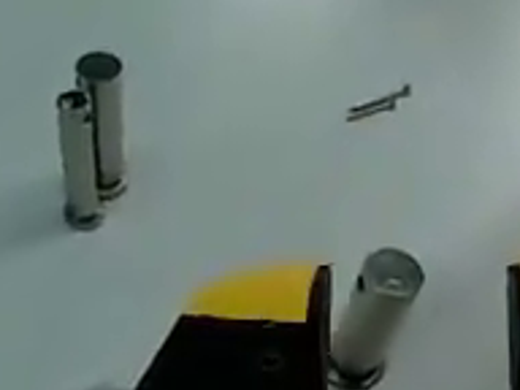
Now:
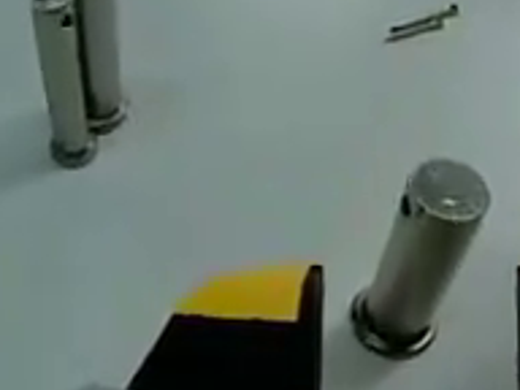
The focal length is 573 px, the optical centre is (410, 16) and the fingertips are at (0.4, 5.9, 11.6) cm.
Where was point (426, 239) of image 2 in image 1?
[375, 308]
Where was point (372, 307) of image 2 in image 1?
[333, 350]
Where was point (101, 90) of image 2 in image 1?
[109, 167]
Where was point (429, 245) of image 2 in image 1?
[377, 312]
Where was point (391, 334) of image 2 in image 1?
[347, 372]
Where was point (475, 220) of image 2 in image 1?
[412, 296]
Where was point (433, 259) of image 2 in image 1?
[380, 322]
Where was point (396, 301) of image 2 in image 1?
[352, 348]
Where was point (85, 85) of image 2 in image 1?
[96, 164]
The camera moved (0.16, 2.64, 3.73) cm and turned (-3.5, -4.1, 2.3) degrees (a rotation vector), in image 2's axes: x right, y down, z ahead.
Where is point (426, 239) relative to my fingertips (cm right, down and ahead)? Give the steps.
In image 1: (375, 308)
Lens distortion: too large to triangulate
Depth by eye ≈ 12.2 cm
Right of the camera ≈ 0.4 cm
Down from the camera ≈ 5.0 cm
From the fingertips = (right, down, depth) - fingertips = (0.4, 5.0, 12.2) - (0.4, 5.9, 11.6) = (0.0, -0.9, 0.6) cm
Would the fingertips close on that exact spot? maybe
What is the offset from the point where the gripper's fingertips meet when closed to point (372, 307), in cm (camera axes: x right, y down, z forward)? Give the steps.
In image 1: (333, 350)
Lens distortion: too large to triangulate
Depth by eye ≈ 14.6 cm
Right of the camera ≈ -1.1 cm
Down from the camera ≈ 8.2 cm
From the fingertips = (right, down, depth) - fingertips = (-1.1, 8.2, 14.6) - (0.4, 5.9, 11.6) = (-1.5, 2.3, 3.0) cm
Would the fingertips close on that exact spot? no
